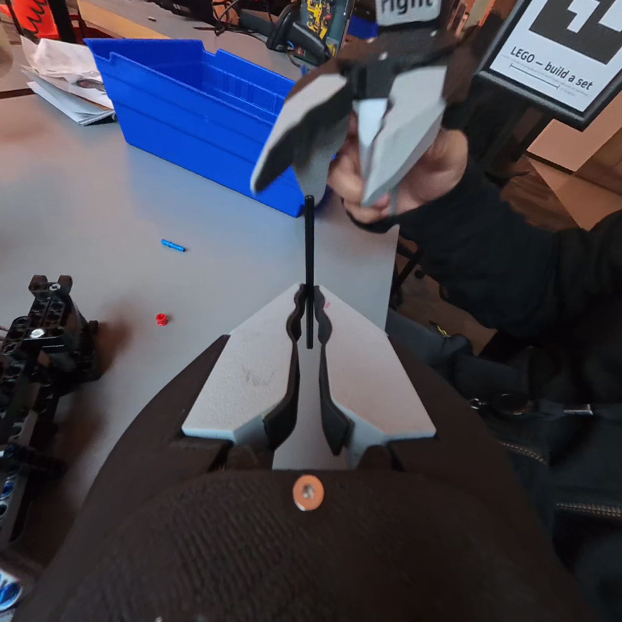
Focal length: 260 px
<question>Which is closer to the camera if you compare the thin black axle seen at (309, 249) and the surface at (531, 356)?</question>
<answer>the thin black axle seen at (309, 249)</answer>
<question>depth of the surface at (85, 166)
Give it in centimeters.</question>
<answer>31.3 cm</answer>
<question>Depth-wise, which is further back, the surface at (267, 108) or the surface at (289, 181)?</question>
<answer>the surface at (267, 108)</answer>
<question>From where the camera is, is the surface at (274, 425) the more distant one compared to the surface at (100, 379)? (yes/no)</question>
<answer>no</answer>
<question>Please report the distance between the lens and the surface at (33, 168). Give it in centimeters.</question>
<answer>28.9 cm</answer>
